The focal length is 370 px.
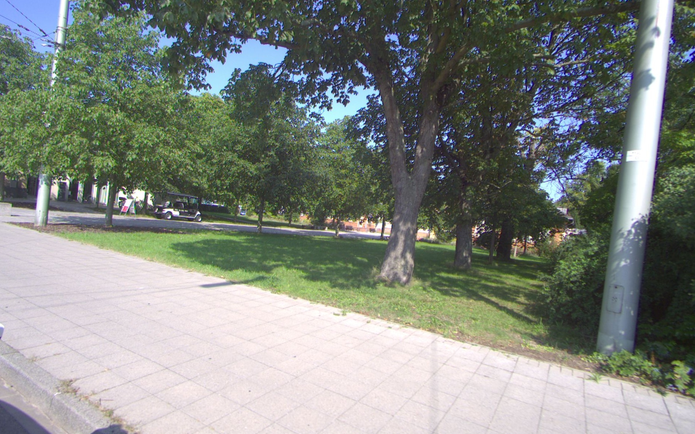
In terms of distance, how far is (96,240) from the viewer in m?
10.7

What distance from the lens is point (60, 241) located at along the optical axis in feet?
32.7

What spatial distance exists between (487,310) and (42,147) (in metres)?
14.3

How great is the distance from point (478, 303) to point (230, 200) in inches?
1181

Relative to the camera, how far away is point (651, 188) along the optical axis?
4.11 metres

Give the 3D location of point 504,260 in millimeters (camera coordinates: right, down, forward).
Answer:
(9536, 2554, 22349)

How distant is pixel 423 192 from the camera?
8.04 metres

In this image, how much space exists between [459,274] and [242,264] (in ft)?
22.5

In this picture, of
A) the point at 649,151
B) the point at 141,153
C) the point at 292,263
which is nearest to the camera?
the point at 649,151

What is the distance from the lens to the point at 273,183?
2008 centimetres

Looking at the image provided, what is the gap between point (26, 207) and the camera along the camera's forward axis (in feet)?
72.4

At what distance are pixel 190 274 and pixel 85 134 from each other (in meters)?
9.22

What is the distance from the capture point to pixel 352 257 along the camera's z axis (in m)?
13.6

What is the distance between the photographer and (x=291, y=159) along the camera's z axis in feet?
80.6

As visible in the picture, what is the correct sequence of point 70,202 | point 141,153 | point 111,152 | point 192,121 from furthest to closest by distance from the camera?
point 70,202
point 192,121
point 141,153
point 111,152

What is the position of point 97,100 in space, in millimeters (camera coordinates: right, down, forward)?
(-9166, -4110, 14033)

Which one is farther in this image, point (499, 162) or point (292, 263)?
point (499, 162)

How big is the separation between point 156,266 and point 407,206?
5300mm

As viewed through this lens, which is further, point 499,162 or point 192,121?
point 192,121

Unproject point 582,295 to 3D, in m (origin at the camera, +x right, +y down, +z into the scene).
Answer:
(3.72, 1.20, 5.80)

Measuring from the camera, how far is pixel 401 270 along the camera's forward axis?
7.87 meters

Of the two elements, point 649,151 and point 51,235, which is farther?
point 51,235

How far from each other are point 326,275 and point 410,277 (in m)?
1.90
